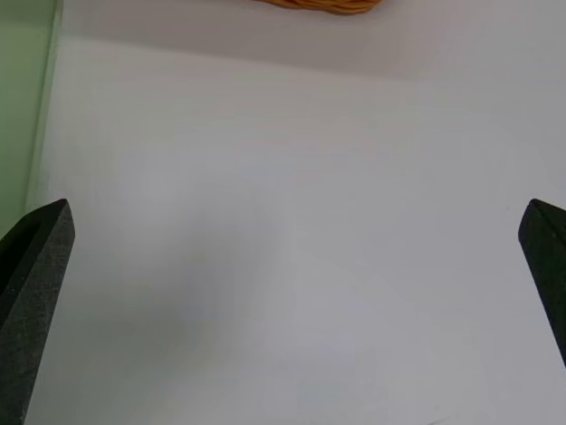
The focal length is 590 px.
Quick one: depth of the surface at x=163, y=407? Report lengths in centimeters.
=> ~26.6 centimetres
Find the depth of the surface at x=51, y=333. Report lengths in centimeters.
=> ~26.8 centimetres
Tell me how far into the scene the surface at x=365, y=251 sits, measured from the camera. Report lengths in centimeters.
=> ~31.2 centimetres
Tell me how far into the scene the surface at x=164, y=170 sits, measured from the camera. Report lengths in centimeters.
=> ~30.7 centimetres
